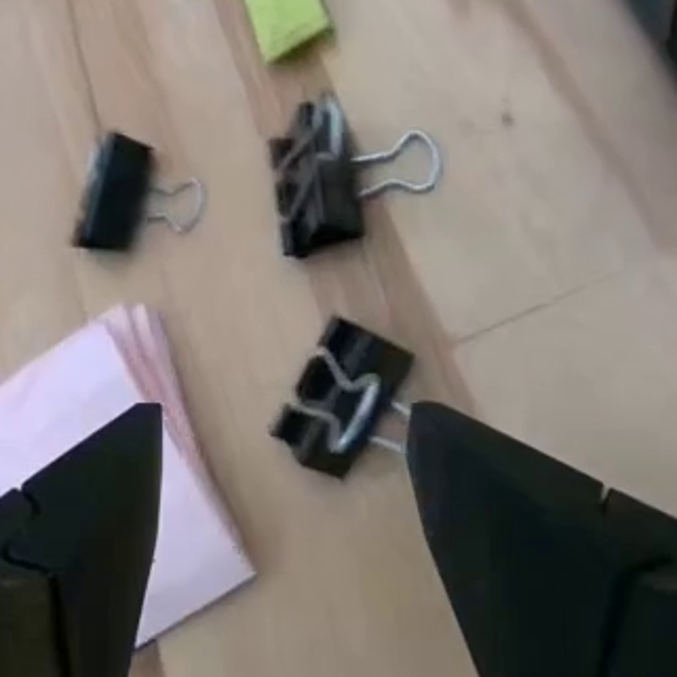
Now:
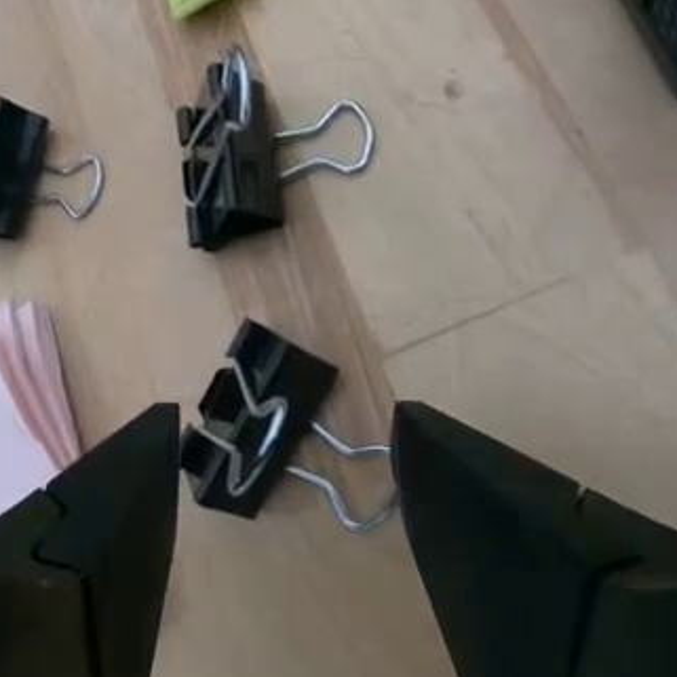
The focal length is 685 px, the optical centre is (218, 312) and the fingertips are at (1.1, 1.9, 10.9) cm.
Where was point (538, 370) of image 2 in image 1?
[584, 355]
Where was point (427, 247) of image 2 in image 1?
[487, 253]
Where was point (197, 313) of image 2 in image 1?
[289, 310]
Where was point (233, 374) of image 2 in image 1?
[324, 360]
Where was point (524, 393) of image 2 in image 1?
[571, 375]
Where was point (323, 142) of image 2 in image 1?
[396, 165]
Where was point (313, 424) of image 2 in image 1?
[393, 402]
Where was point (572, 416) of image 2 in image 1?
[614, 393]
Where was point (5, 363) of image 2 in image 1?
[126, 356]
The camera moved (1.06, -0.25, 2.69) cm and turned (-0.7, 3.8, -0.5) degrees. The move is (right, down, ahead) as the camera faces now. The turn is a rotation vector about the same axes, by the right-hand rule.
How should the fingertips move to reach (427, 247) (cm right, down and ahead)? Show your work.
Match in image 1: (487, 253)
Lens distortion: small, but the shift is too small to rely on once the turn is undone
Estimated depth ≈ 12.4 cm
Right of the camera = (x - centre x) × depth / focal length = (427 - 218) × 12.4 / 685 = 3.8 cm
Down from the camera = (y - centre y) × depth / focal length = (247 - 312) × 12.4 / 685 = -1.2 cm
Offset = (right, down, depth) - fingertips = (3.8, -1.2, 12.4) - (1.1, 1.9, 10.9) = (2.7, -3.1, 1.5) cm
Between the fingers? no
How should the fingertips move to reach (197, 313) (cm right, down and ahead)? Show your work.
Match in image 1: (289, 310)
Lens distortion: small
Corrected for the turn = (289, 310) rotated by (0.7, -3.8, 0.5) degrees = (243, 302)
Shift in x = 243 - 197 = 46 px
Pixels from centre = 243 - 218 = 25 px
Depth = (focal length × move right - pixels from centre × move ahead) / shift = (685 × 1.06 - 25 × 2.69) / 46 = (726.1 - 67.25) / 46 = 658.85 / 46 = 14.3 cm
Right of the camera = (x - centre x) × depth / focal length = (197 - 218) × 14.3 / 685 = -0.4 cm
Down from the camera = (y - centre y) × depth / focal length = (313 - 312) × 14.3 / 685 = 0.0 cm
Offset = (right, down, depth) - fingertips = (-0.4, 0.0, 14.3) - (1.1, 1.9, 10.9) = (-1.5, -1.9, 3.4) cm
Between the fingers? no
